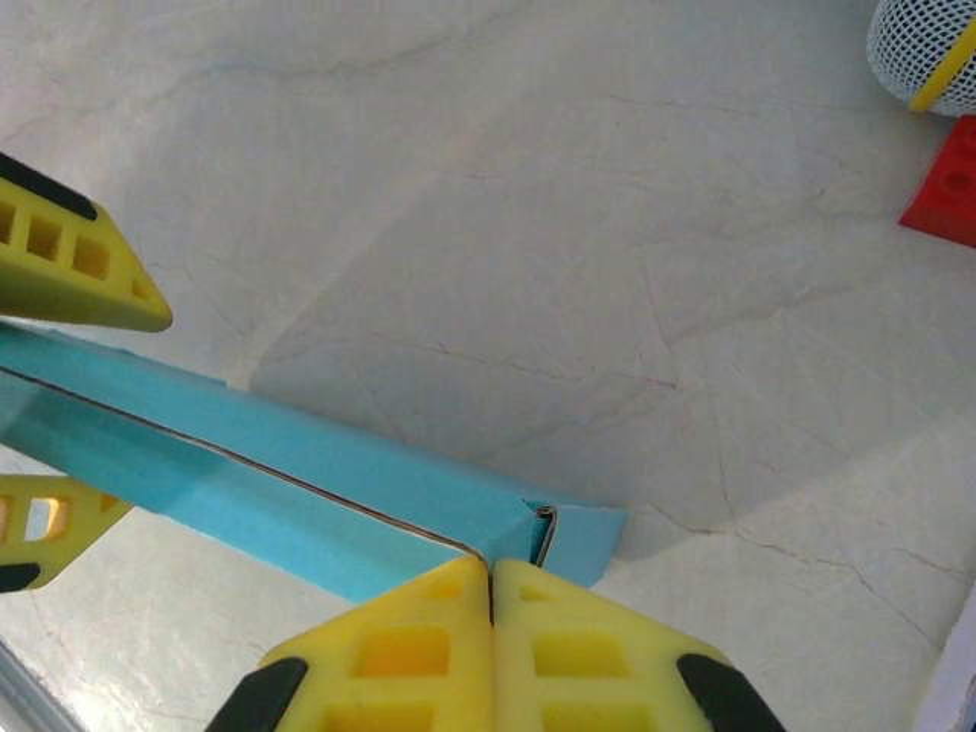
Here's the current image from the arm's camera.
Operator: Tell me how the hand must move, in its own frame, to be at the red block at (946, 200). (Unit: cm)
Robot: 14.5 cm to the right; 3.7 cm up; 12.5 cm forward
